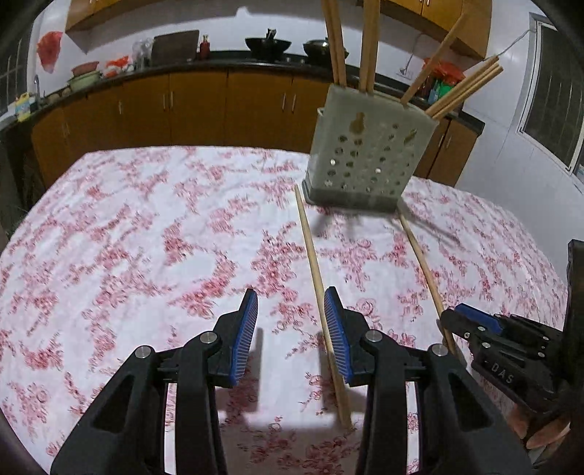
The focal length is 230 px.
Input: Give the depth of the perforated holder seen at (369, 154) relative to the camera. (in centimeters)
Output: 22.7 centimeters
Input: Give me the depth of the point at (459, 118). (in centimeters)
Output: 120.4 centimeters
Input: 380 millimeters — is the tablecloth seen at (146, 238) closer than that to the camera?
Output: Yep
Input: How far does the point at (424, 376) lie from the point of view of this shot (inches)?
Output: 2.4 inches
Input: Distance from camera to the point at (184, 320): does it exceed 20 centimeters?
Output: Nope
